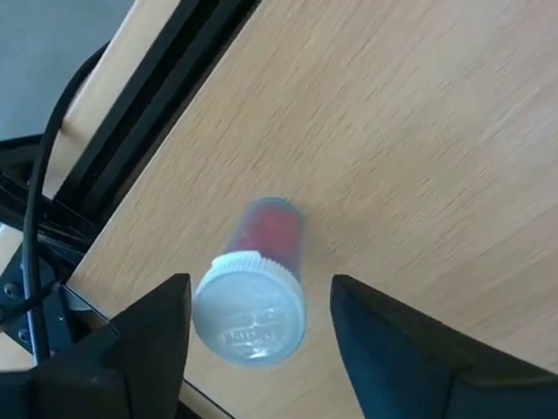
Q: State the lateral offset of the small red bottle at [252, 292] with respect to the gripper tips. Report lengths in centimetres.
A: 0.4 left
